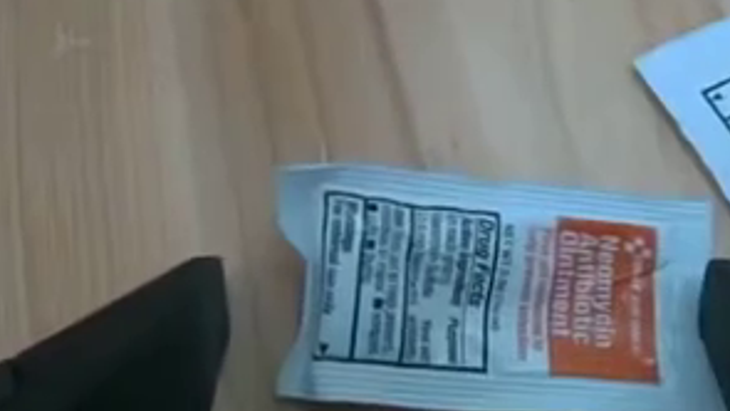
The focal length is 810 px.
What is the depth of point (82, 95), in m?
0.12
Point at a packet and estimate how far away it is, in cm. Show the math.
Position in the image: (501, 295)
Endpoints: (304, 282), (694, 306)
Span in the image = √((694 − 304)² + (306 − 282)²) = 391 px
Real span ≈ 5.3 cm
Distance from the camera = focal length × real span / span in the image = 810 × 5.3 / 391 = 11.0 cm
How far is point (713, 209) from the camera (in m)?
0.12
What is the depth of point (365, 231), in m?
0.11
